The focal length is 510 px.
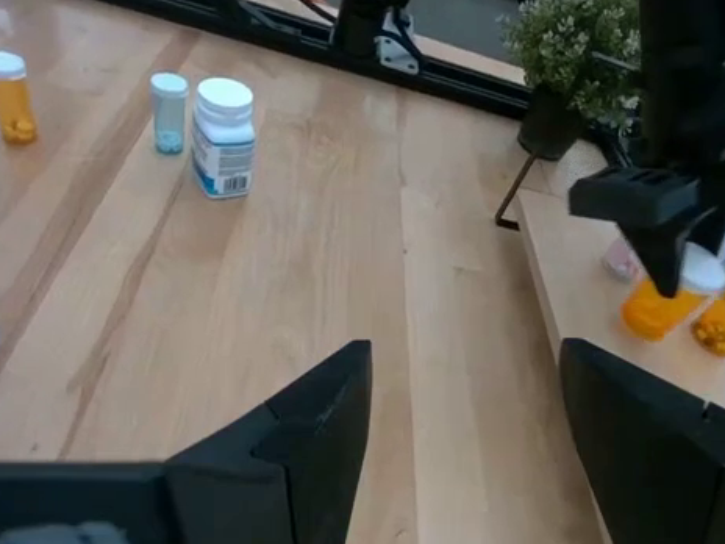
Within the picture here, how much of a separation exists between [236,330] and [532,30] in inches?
16.64

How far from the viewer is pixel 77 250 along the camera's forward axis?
14.10 inches

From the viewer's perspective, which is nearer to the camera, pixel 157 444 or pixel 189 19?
pixel 157 444

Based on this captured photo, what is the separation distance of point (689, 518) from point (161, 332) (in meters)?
0.319

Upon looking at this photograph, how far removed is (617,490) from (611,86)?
0.520m

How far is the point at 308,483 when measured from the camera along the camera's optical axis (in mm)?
66

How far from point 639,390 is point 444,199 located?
441 mm

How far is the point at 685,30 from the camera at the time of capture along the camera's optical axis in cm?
25.1

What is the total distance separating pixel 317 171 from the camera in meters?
0.483

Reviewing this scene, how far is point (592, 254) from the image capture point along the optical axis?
0.429 metres

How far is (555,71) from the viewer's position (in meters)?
0.495

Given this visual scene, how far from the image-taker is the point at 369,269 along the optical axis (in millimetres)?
413

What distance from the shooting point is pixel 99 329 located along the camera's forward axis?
32.4 cm

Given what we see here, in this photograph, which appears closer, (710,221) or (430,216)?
(710,221)

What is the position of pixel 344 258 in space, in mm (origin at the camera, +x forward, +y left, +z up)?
(414, 13, 11)

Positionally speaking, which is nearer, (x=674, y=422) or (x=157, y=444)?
(x=674, y=422)

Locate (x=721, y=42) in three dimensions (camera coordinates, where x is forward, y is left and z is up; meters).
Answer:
(0.246, -0.190, 0.122)
